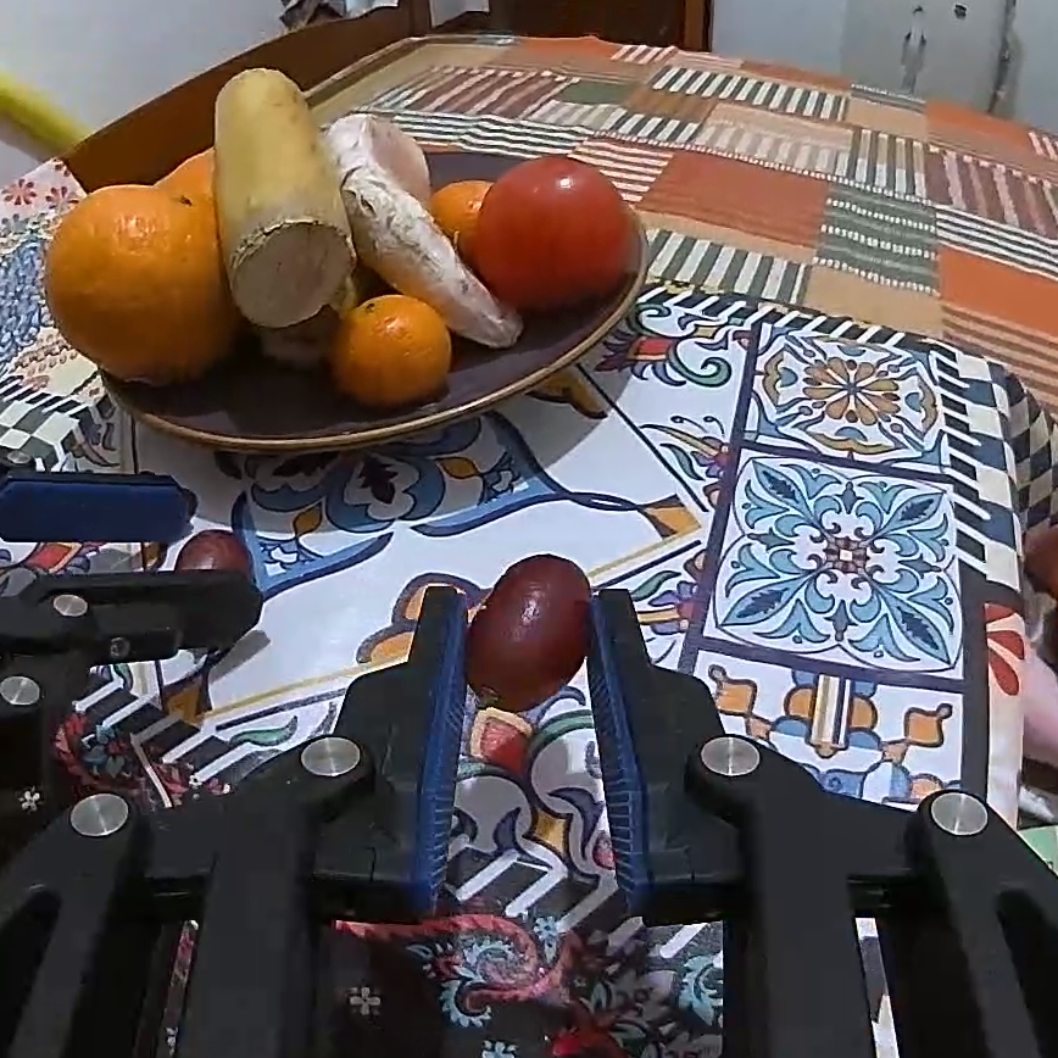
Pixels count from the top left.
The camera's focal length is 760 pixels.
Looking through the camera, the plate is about 21.7 cm away.
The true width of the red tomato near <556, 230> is 4.9 cm.
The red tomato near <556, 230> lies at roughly 21.3 cm from the camera.
